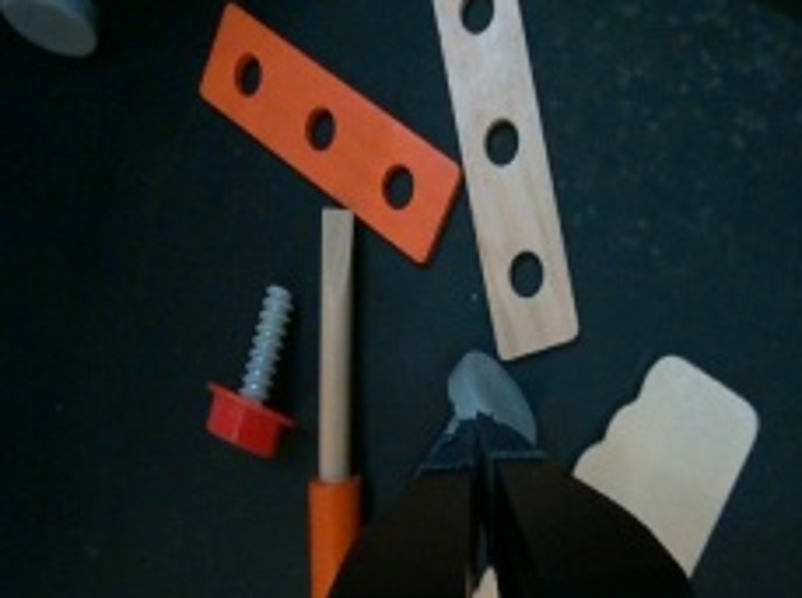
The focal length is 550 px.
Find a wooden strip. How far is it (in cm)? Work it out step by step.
Pixel: (492, 75)
Opposite edges: (463, 147), (539, 133)
Span in pixels = sqrt((539 - 463)^2 + (147 - 133)^2) = 77 px
Actual span ≈ 2.8 cm
Depth = focal length * actual span / span in pixels = 550 * 2.8 / 77 = 20.0 cm
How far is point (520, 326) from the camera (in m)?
0.20
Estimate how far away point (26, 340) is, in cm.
27.2
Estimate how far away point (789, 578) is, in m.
0.18
